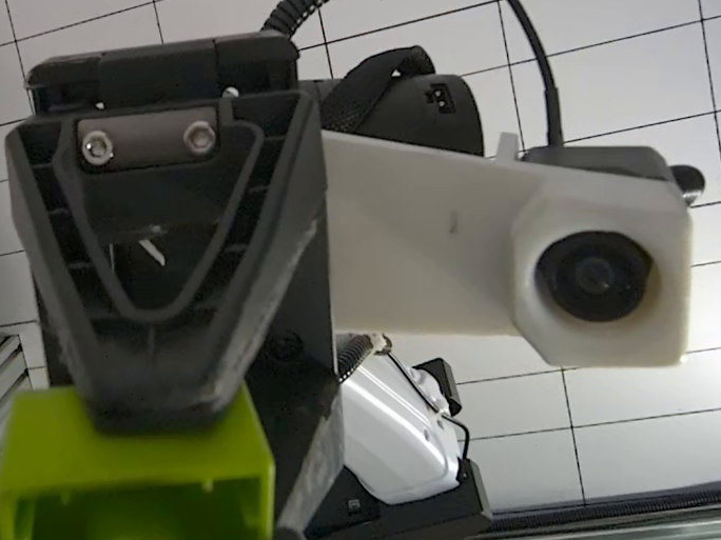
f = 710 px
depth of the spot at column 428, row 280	18.1 centimeters.
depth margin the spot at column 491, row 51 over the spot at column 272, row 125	61.0 centimeters.
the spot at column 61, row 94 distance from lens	15.1 centimeters.
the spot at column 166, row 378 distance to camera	9.1 centimeters.
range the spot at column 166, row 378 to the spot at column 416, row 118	17.9 centimeters.
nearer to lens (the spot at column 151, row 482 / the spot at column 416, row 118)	The spot at column 151, row 482.
